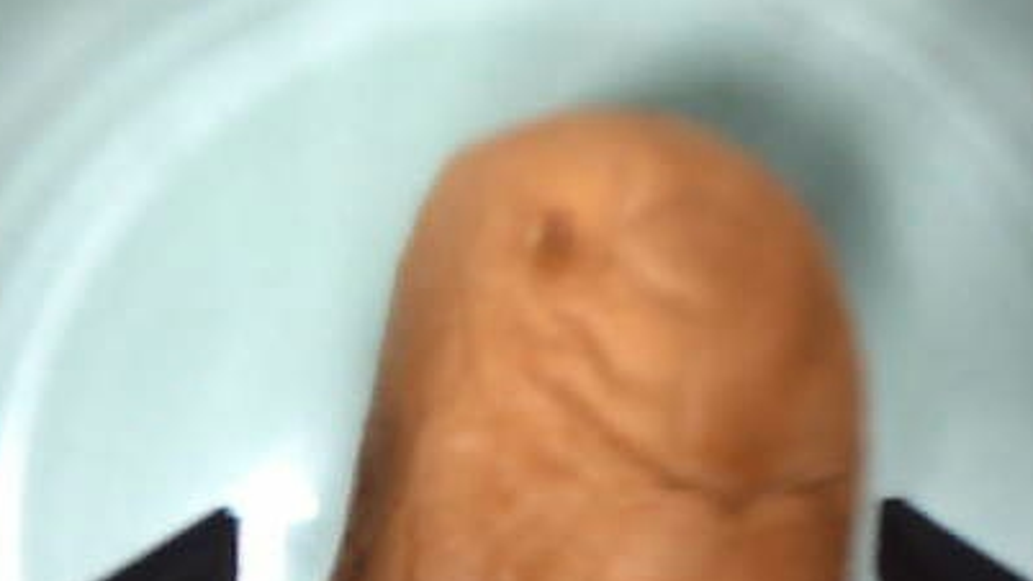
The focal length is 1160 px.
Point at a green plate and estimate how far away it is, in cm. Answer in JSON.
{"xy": [70, 201], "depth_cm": 14.8}
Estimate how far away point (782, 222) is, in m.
0.12
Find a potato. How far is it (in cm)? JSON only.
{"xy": [592, 577], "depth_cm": 10.0}
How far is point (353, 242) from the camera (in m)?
0.15
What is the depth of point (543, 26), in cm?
14.6
